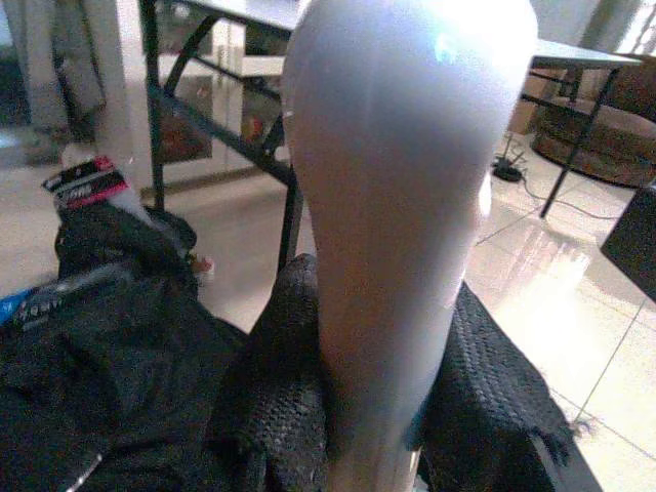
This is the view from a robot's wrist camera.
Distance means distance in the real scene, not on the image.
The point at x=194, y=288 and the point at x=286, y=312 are 98.3 cm apart.
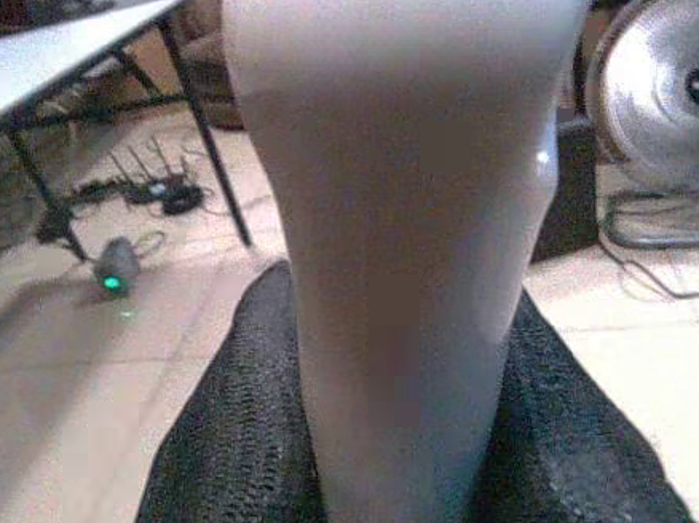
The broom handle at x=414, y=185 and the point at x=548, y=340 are 2.8 cm apart.
